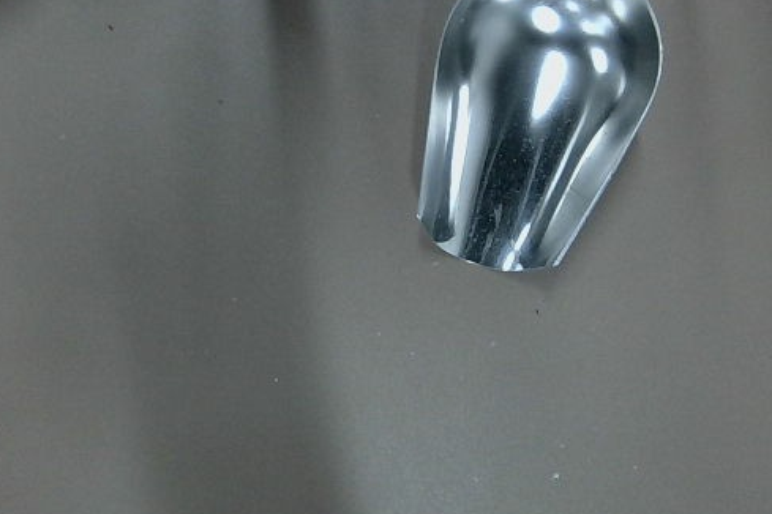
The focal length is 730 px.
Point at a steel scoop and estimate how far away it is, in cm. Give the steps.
Location: (545, 112)
Edges: (455, 5), (662, 64)
Apparent size = √((662 - 455)² + (64 - 5)²) = 215 px
True size ≈ 9.4 cm
Depth = focal length · true size / apparent size = 730 · 9.4 / 215 = 31.9 cm
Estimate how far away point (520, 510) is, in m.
0.35
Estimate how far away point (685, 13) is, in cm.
36.0
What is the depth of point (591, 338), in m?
0.35
